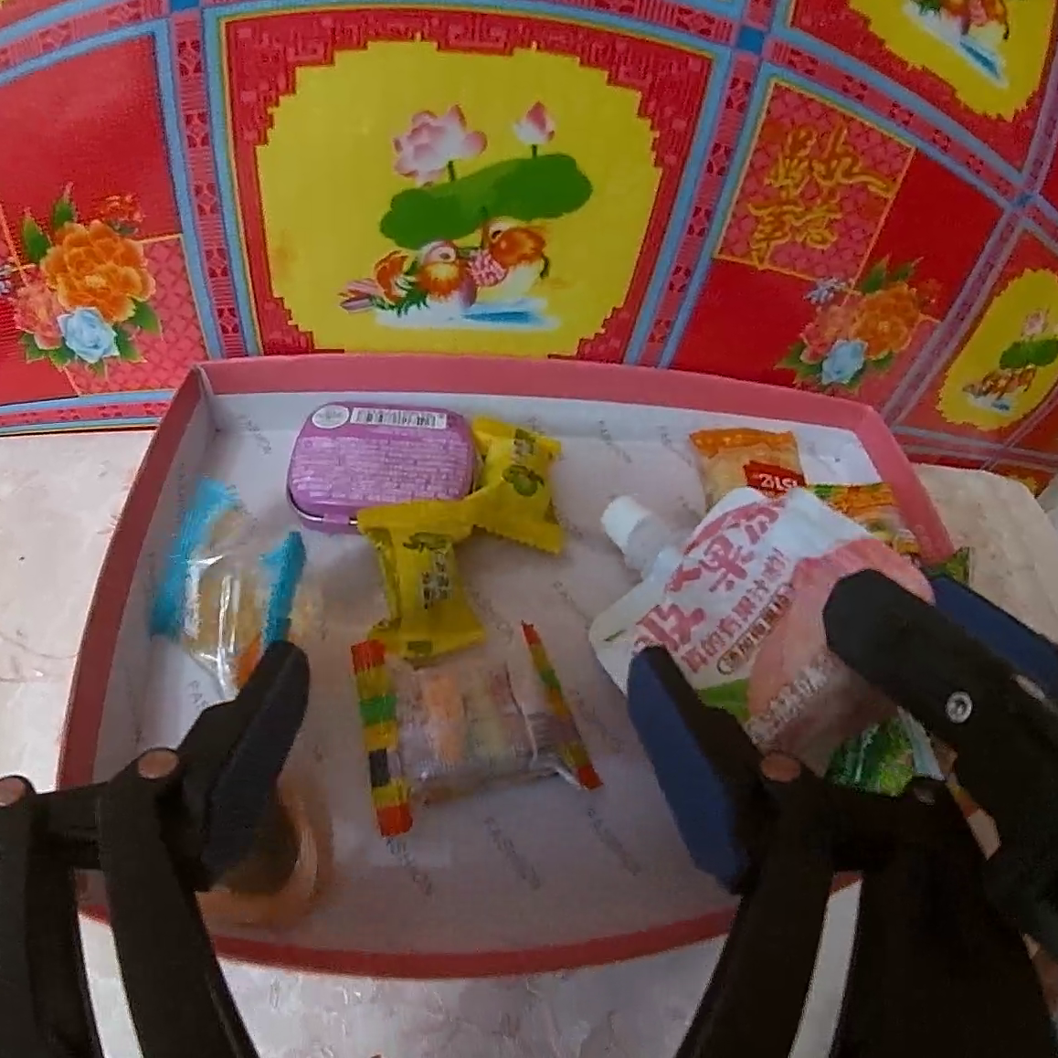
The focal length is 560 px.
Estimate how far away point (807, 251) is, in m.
0.153
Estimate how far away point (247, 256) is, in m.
0.149
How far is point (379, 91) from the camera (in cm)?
11.3
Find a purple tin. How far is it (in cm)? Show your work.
Location: (358, 456)
Endpoints: (290, 463), (474, 476)
Size in the image = √((474 − 290)² + (476 − 463)²) = 184 px
Physical size ≈ 5.7 cm
Distance = focal length × physical size ÷ size in the image = 560 × 5.7 ÷ 184 = 17.3 cm
